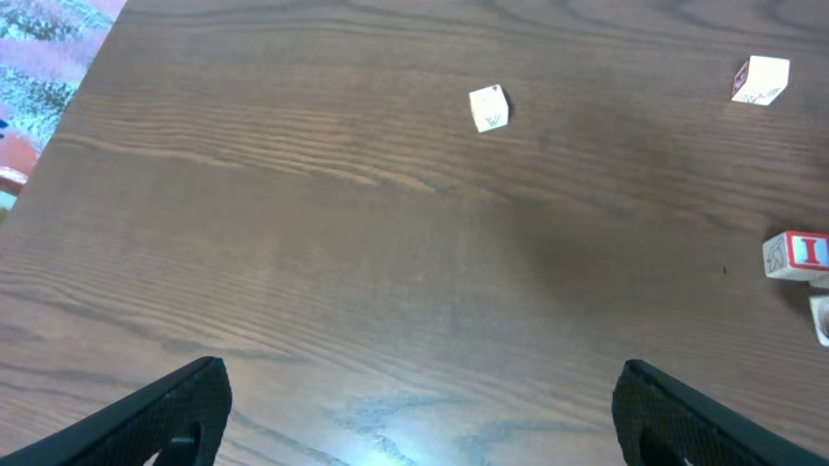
Q1. Before grasping, in my camera's picture, do I need to go up or down to point straight at the white block at [760, 79]?
A1. up

Q2. Would the hand remain short of the white block at [760, 79] following a 0.2 metres forward move along its axis?
A2. yes

Q3. need to line the fingers up with the white block at [760, 79], which way, left or right?
A3. right

